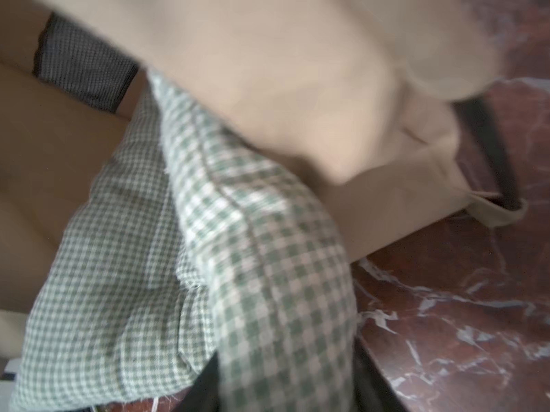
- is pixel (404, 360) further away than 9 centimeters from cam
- yes
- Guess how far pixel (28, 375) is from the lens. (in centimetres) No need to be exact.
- 17 centimeters
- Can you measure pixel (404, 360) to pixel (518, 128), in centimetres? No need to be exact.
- 15 centimeters
